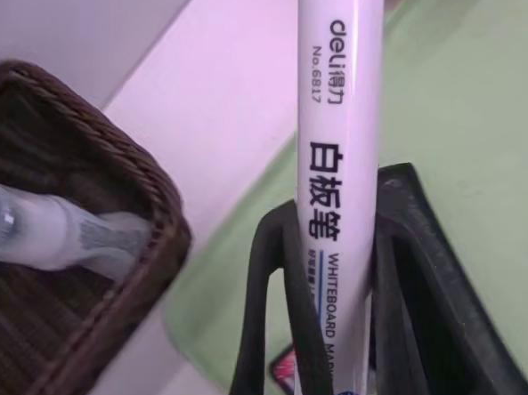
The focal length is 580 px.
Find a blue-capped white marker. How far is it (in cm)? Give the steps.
Position in the image: (335, 181)
Edge pixels: (297, 198), (375, 199)
Size in the image = sqrt((375 - 297)^2 + (199 - 198)^2) = 78 px
Physical size: about 1.7 cm
Depth = focal length * physical size / size in the image = 580 * 1.7 / 78 = 12.6 cm
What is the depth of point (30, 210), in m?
0.300
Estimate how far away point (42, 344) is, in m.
0.450
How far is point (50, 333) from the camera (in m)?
0.450
